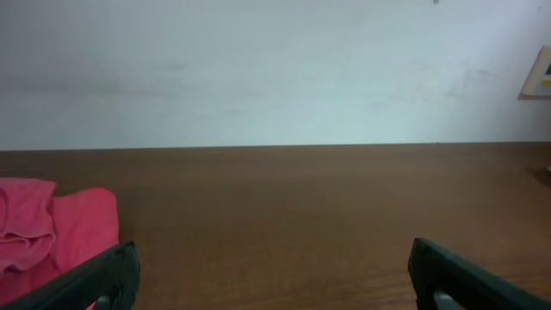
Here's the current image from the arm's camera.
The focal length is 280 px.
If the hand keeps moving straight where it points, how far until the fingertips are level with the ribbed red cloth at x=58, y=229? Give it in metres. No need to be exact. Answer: 0.17
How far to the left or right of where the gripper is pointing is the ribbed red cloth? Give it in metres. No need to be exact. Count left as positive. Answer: 0.25
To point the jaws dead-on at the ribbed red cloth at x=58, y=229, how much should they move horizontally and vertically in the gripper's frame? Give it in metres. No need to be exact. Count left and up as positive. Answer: (0.25, -0.14)
